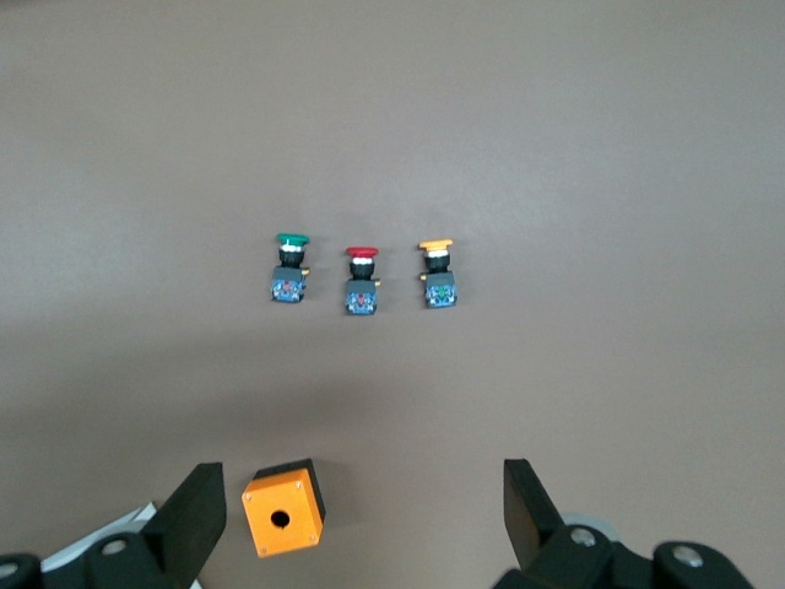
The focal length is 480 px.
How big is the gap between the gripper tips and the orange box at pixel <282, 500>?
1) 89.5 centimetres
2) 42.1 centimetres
2
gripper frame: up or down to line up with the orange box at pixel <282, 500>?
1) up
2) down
2
